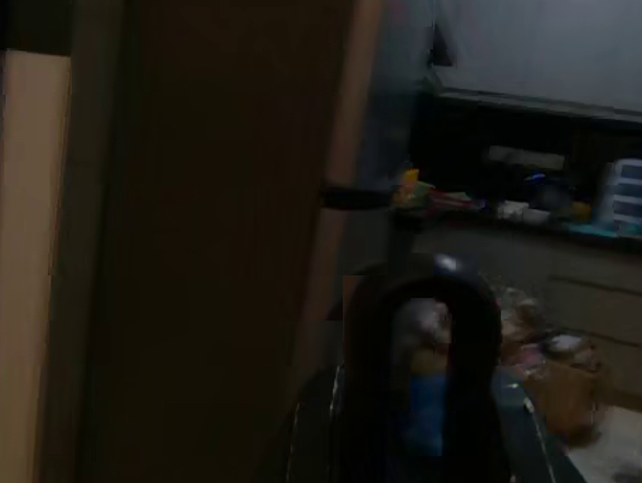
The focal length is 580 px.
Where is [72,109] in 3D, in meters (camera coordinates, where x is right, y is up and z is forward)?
(-0.470, 0.251, 1.111)

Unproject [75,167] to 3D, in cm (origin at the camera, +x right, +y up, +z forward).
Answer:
(-47.8, 14.5, 114.1)

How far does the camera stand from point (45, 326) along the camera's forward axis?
1144 millimetres

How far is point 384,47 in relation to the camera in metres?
1.08

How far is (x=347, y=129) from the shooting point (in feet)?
3.40

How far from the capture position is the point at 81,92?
3.684 feet

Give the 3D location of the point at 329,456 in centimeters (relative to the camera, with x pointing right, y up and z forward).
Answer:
(0.1, -2.8, 7.5)

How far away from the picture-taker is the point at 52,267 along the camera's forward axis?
3.710ft

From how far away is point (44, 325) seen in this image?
1.14m

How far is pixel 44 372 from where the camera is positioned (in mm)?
1159

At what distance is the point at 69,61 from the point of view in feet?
3.56

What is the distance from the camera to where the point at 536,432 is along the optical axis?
80mm
